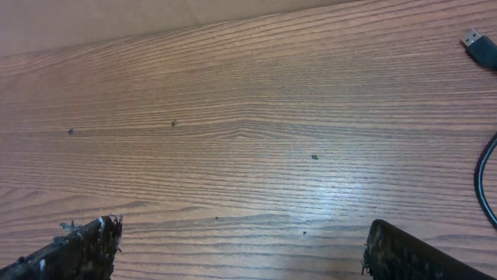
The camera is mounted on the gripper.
[request] Could you tell me how far to the left or right the silver-tipped plug located at column 480, row 47 is from the fingers?
[reply] 22.3 centimetres to the right
[request] how much further does the gripper need to advance to be level with the silver-tipped plug located at column 480, row 47
[reply] 18.4 centimetres
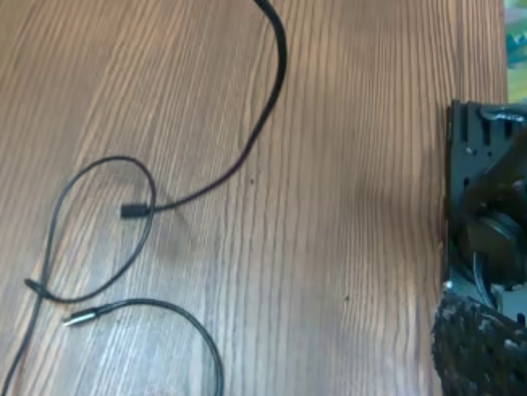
[request] Could you tell me how far to the left or right the small plug located at column 134, row 210 is from the fingers?
[reply] 5.3 centimetres to the left
[request] how much further does the gripper need to advance to be level with the small plug located at column 134, row 210
[reply] 36.1 centimetres
